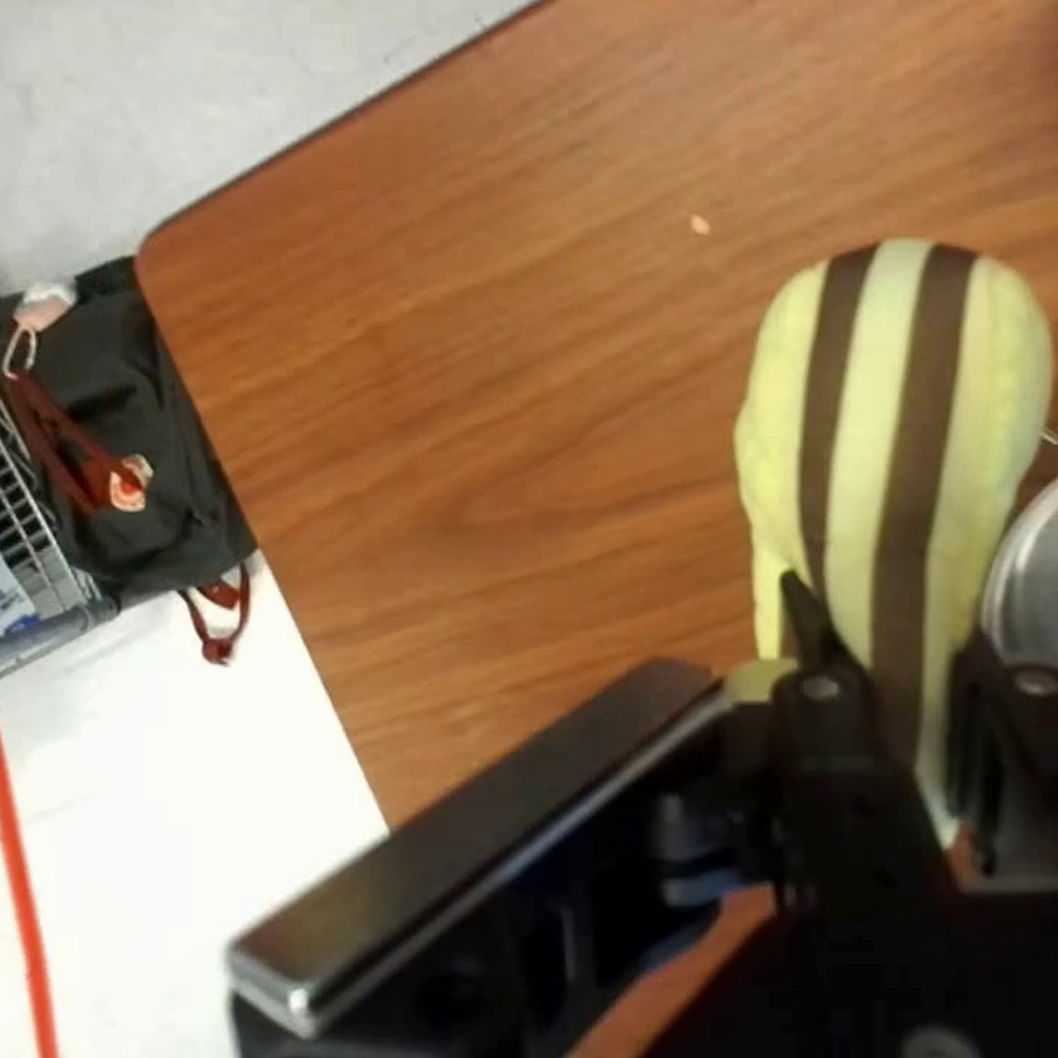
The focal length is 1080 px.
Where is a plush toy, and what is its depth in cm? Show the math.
Position in the image: (892, 416)
Endpoints: (741, 494), (994, 553)
Span in the image = sqrt((994 - 741)^2 + (553 - 494)^2) = 260 px
True span ≈ 3.9 cm
Distance = focal length * true span / span in the image = 1080 * 3.9 / 260 = 16.2 cm
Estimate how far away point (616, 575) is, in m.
0.343
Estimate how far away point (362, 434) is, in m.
0.356
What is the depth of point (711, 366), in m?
0.317
